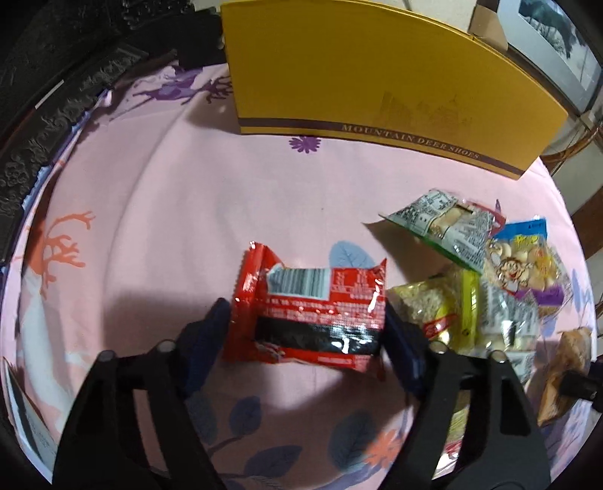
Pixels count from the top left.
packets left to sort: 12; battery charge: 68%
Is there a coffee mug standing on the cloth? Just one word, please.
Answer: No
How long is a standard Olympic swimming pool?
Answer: A standard Olympic swimming pool is 50 metres long.
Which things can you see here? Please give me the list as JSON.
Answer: ["red packet", "yellow box", "pink patterned cloth", "pile of colourful packets", "black gripper fingers"]
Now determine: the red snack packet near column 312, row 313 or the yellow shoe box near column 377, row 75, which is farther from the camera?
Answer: yellow shoe box
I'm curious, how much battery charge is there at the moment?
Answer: The battery charge is at 68%.
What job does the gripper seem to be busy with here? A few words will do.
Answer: Picking up or moving packets
